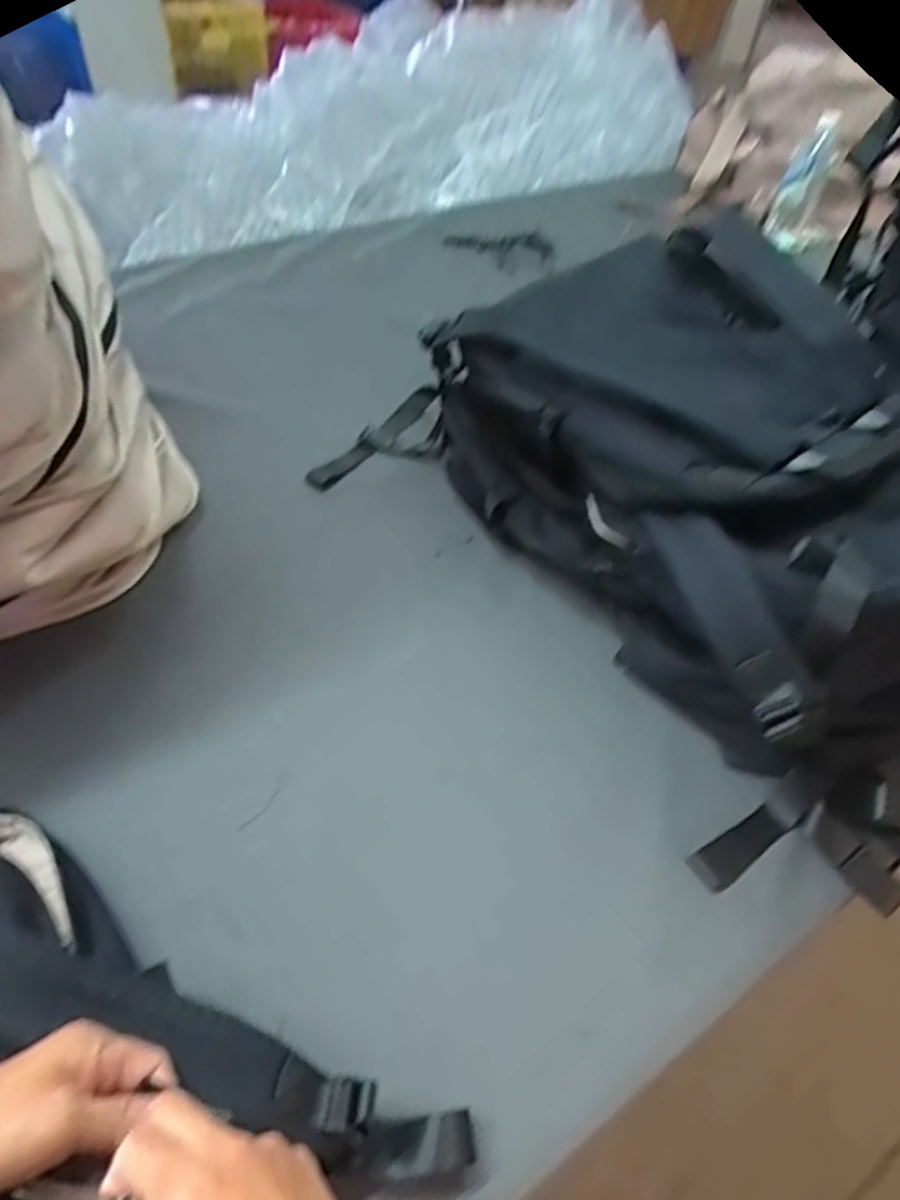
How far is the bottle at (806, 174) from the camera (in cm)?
127.5
